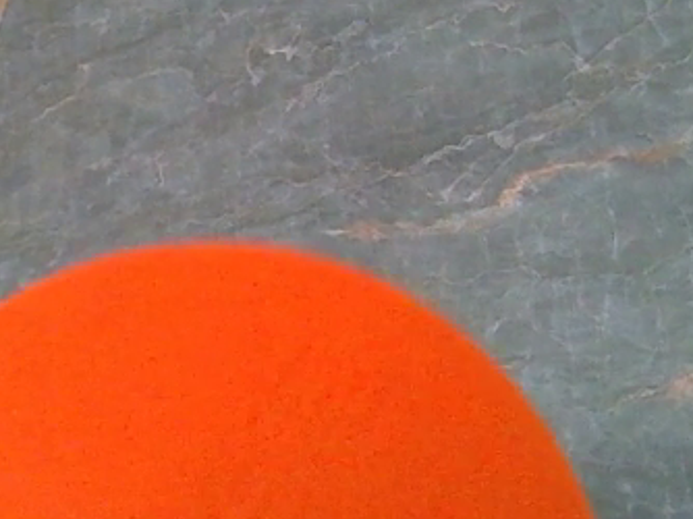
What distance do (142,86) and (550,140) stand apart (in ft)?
0.904

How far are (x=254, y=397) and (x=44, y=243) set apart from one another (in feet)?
1.746

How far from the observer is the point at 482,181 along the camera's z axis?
0.406 meters

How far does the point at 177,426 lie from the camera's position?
0.054 metres

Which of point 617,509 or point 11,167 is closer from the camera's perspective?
point 617,509

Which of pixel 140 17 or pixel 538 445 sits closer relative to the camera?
pixel 538 445

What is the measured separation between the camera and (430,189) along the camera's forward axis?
0.418 metres

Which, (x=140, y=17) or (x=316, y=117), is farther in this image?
(x=140, y=17)

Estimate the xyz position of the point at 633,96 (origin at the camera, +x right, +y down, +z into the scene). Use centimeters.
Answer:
(12.6, -7.3, 38.2)

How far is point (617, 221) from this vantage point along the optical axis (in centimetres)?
37.4

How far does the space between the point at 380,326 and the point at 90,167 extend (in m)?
0.518

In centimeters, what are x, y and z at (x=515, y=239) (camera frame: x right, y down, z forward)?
(7.7, -0.9, 39.3)

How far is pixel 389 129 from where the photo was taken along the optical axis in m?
0.437

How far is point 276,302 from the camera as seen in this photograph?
0.058 metres

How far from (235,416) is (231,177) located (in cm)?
43.4

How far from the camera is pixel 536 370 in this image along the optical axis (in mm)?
376

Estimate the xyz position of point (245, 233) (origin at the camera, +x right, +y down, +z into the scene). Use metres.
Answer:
(-0.059, -0.015, 0.466)

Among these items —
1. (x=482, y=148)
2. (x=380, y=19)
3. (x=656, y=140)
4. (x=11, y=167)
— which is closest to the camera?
(x=656, y=140)

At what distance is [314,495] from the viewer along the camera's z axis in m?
0.053

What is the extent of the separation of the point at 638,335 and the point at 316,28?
0.803 ft

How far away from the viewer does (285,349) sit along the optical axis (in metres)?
0.057

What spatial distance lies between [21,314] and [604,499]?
0.338 metres

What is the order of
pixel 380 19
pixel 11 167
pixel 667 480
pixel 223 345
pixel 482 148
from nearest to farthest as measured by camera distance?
pixel 223 345, pixel 667 480, pixel 482 148, pixel 380 19, pixel 11 167
